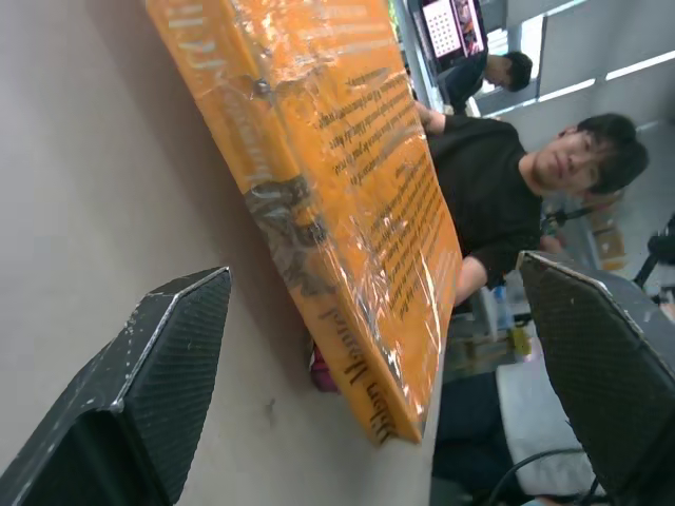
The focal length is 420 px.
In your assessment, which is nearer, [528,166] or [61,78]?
[61,78]

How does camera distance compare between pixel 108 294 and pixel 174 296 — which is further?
pixel 108 294

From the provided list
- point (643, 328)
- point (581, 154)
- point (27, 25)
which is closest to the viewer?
point (643, 328)

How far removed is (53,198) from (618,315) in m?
0.126

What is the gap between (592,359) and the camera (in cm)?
7.3

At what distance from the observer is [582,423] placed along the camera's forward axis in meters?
0.078

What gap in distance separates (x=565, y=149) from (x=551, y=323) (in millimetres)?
1040

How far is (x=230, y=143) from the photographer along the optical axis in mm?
134

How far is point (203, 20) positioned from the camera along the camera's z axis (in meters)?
0.123

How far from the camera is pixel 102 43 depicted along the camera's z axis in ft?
0.415

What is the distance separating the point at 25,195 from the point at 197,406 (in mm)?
67

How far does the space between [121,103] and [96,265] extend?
5.3 cm

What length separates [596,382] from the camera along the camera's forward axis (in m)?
0.072

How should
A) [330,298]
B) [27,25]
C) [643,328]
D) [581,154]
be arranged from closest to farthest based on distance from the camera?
[643,328], [27,25], [330,298], [581,154]

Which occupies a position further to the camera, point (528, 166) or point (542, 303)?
point (528, 166)

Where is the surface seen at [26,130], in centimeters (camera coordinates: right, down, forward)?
(-7.7, -3.1, 10.1)

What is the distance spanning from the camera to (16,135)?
3.89 inches

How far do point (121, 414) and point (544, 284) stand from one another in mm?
84

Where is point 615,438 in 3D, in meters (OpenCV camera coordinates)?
(0.047, 0.031, 0.069)

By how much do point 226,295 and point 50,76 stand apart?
77 mm

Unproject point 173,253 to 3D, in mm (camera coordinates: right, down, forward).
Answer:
(-53, 0, 133)

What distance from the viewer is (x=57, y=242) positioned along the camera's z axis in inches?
4.02

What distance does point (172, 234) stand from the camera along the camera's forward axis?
0.134 meters
